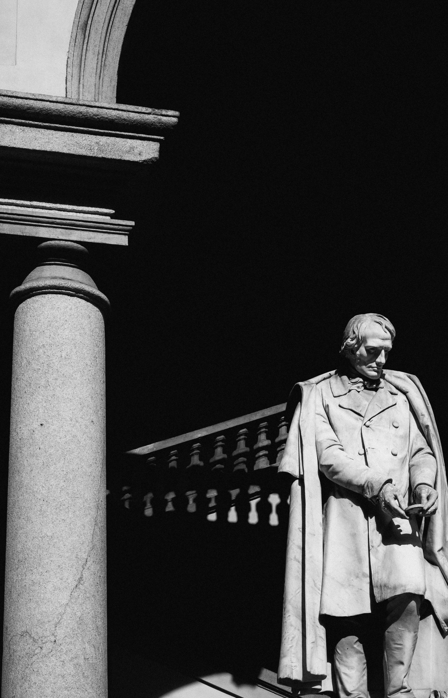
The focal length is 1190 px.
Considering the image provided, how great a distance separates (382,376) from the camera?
7777 millimetres

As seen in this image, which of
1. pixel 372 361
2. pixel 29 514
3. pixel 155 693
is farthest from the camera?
pixel 155 693

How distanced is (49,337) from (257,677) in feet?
12.1

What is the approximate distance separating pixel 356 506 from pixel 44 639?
2.04 meters

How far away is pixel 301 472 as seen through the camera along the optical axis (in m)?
7.28

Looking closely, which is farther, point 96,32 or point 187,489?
point 187,489

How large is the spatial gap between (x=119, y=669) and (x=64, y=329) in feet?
11.7

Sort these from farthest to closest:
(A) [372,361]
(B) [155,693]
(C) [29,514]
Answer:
(B) [155,693], (A) [372,361], (C) [29,514]

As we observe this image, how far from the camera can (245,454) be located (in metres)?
10.0

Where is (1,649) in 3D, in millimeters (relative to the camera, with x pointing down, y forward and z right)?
(1714, 6789, -1274)

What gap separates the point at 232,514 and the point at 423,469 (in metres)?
3.82

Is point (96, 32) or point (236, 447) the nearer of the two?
point (96, 32)

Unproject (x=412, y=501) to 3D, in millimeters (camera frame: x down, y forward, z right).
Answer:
(913, 7125, 1129)

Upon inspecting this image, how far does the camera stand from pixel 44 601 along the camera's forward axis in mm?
6270

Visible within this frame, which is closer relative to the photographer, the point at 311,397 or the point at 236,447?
the point at 311,397

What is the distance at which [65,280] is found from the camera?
6.87 meters

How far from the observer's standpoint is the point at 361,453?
7.28 meters

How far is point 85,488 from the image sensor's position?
6531 millimetres

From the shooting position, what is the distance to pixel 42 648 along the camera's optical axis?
6.20 metres

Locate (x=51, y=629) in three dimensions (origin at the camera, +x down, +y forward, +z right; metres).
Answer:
(1.47, 6.23, -0.91)

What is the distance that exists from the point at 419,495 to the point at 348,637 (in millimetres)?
919

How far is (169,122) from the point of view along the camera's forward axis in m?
7.29

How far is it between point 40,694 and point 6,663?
0.91 feet
